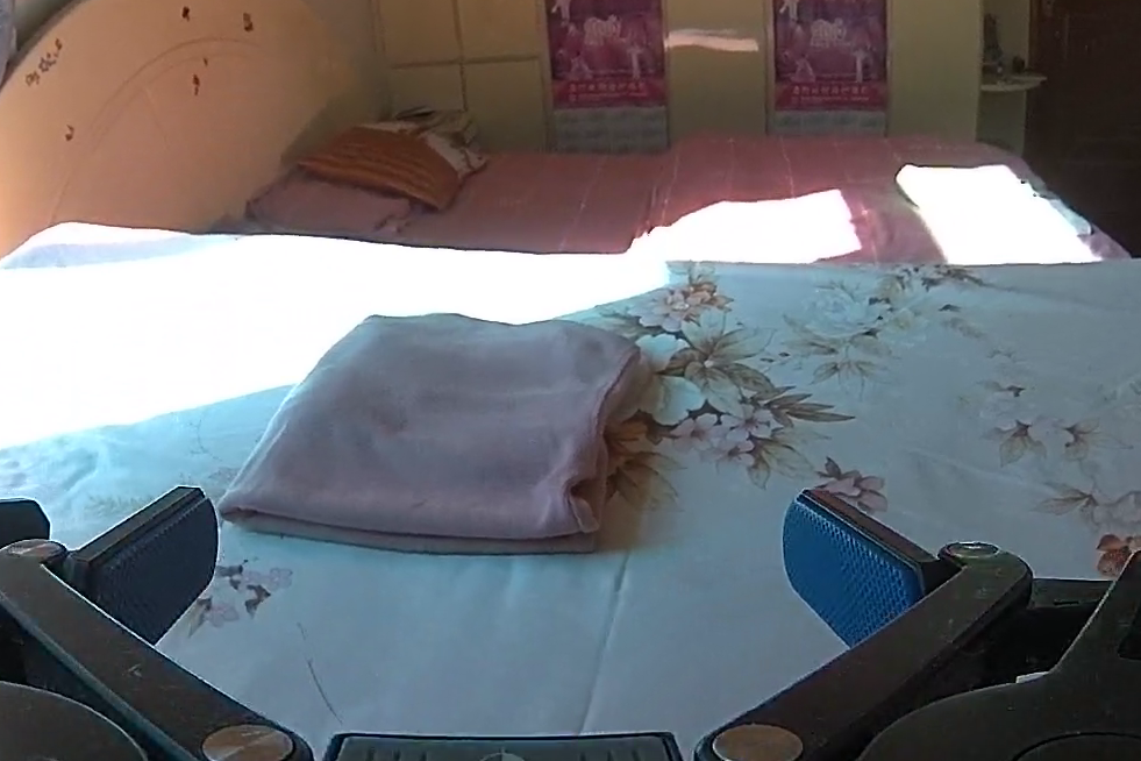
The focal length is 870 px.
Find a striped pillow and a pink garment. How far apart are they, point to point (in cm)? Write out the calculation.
Striped pillow: at (364, 157), depth ≈ 210.5 cm
Pink garment: at (442, 435), depth ≈ 56.4 cm
Offset in the image plane ≈ 51.5 cm
Depth offset = 210.5 − 56.4 = 154.1 cm
Straight-line distance = √(offset in the image plane² + depth offset²) = √(51.5² + 154.1²) = 162.5 cm
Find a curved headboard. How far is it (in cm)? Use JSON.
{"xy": [184, 78], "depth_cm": 171.6}
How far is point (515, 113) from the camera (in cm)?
286.3
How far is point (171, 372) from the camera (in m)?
0.74
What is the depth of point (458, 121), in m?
2.81
